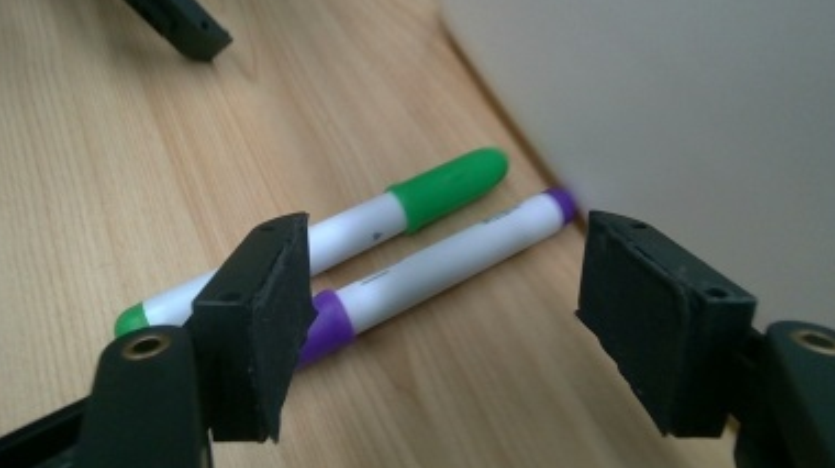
the green cap at (449, 185) width estimate ... 1.5 centimeters
Euclidean distance the green cap at (449, 185) to the purple cap at (330, 337) ... 6.4 centimeters
the purple cap at (330, 337) distance to camera ... 13.3 centimeters
camera range to the green cap at (449, 185) ... 16.3 centimeters
